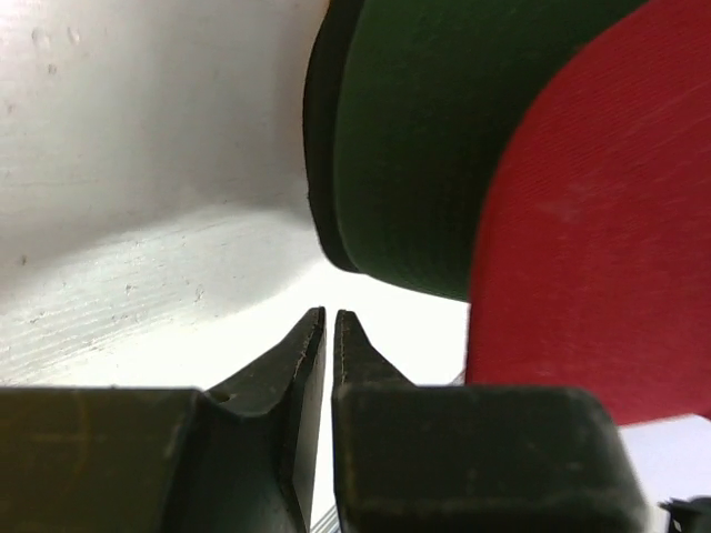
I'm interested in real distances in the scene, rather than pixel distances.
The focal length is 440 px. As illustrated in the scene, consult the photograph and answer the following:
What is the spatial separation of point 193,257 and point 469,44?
125mm

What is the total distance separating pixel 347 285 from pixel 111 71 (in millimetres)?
194

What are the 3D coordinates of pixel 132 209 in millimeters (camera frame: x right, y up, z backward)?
(-72, 21, -145)

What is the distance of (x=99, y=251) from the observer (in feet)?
0.466

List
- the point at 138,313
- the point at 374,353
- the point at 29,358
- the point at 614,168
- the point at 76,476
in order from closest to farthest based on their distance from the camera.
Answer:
the point at 76,476 → the point at 614,168 → the point at 374,353 → the point at 29,358 → the point at 138,313

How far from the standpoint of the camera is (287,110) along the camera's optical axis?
181mm

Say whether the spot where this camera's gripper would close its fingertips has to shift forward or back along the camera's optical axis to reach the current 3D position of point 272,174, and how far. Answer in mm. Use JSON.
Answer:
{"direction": "forward", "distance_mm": 41}

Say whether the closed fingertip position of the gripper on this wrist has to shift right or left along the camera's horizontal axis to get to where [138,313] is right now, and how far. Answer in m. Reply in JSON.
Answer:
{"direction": "left", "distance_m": 0.074}

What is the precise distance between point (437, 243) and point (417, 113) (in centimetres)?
4.0

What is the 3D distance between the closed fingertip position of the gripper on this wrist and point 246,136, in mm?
80

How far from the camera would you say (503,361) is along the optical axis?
0.090 metres

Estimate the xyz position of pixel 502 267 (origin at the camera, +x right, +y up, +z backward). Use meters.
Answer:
(0.029, 0.001, -0.082)

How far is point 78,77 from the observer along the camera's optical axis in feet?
0.381

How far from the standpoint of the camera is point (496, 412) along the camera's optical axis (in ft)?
0.110

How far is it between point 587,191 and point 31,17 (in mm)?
130

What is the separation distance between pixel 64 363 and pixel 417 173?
13.5 cm

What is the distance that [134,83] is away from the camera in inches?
5.05

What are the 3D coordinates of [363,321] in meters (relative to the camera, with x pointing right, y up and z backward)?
(0.013, -0.039, -0.337)

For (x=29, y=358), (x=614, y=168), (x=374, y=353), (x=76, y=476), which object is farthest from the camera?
(x=29, y=358)

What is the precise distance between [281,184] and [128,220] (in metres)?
0.072

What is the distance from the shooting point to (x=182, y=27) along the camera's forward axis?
0.132 meters

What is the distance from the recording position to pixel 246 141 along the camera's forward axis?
0.561 ft

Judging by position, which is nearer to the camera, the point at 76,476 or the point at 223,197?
the point at 76,476

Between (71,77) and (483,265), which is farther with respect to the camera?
(71,77)

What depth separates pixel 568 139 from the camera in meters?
0.075

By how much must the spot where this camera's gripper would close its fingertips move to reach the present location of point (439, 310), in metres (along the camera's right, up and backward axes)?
(0.110, -0.028, -0.344)

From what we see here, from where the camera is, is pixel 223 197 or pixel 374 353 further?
pixel 223 197
